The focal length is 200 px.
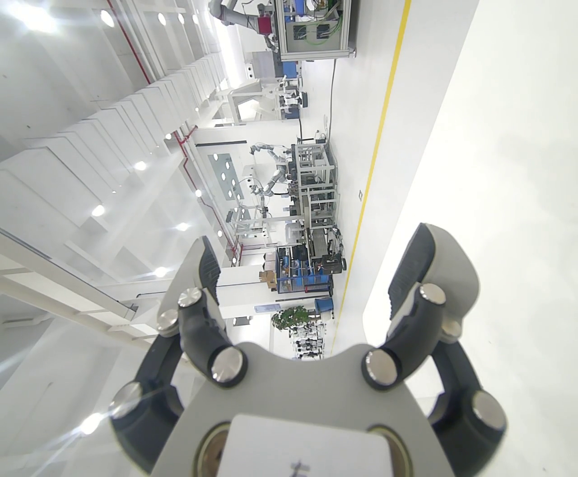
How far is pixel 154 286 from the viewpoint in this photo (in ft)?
17.672

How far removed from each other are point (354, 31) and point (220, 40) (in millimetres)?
5744

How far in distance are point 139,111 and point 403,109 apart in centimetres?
504.9

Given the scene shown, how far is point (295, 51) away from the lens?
236.6cm

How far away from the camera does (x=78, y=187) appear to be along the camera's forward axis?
3.764 meters

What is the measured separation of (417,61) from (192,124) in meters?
6.575

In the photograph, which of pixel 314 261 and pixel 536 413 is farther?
pixel 314 261

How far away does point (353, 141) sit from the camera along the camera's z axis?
2.975 m

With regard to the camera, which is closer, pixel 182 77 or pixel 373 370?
pixel 373 370

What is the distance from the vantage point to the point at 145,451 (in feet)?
0.177

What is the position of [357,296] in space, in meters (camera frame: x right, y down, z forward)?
(0.869, 1.236, 3.393)

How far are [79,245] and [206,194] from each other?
3.485 m

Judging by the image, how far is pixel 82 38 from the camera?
11.936ft

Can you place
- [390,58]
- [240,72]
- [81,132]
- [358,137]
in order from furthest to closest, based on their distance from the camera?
[240,72]
[81,132]
[358,137]
[390,58]

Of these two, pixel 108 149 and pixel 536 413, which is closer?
pixel 536 413

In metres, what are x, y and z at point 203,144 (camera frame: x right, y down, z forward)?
(-3.322, -2.531, 6.481)

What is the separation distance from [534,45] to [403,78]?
189.0cm

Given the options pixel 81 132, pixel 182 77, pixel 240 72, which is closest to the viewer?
pixel 81 132

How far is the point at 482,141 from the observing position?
0.802ft

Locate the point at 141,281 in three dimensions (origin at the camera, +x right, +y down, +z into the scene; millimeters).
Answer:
(-4106, 1459, 5003)

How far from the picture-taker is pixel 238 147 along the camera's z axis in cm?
649.2

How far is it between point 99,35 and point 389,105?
5811mm

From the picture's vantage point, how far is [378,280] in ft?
2.142
